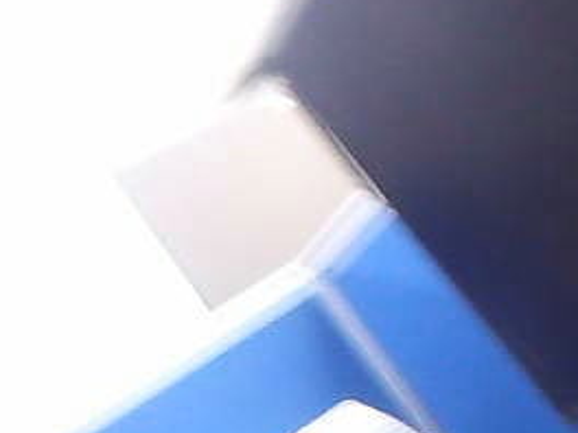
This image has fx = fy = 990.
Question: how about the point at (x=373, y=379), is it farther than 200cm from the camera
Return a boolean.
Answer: False

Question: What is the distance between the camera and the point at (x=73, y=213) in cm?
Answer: 391.4cm

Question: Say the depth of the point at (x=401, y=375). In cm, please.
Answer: 111.8cm

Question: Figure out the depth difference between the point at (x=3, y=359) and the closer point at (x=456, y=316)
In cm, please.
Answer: 281.7cm

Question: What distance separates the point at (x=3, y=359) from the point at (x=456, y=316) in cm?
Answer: 311.0cm

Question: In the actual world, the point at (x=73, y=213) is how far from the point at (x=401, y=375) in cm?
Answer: 296.3cm

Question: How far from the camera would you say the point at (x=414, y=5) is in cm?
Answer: 63.5cm

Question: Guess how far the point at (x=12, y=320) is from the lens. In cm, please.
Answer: 383.1cm

